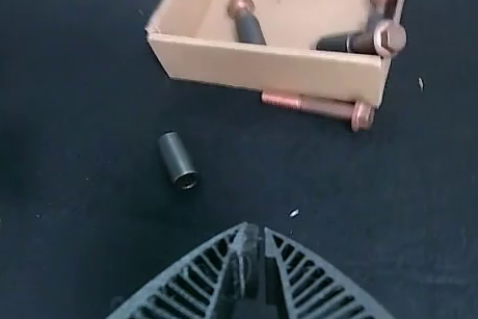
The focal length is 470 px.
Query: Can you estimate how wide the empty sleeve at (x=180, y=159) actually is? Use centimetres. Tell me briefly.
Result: Measured across, the empty sleeve at (x=180, y=159) comes to 1.5 centimetres.
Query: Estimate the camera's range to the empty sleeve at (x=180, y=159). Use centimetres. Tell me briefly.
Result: The empty sleeve at (x=180, y=159) is at a depth of 27.6 centimetres.
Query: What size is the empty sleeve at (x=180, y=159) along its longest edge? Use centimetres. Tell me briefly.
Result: Lengthwise, the empty sleeve at (x=180, y=159) comes in at around 3.6 centimetres.
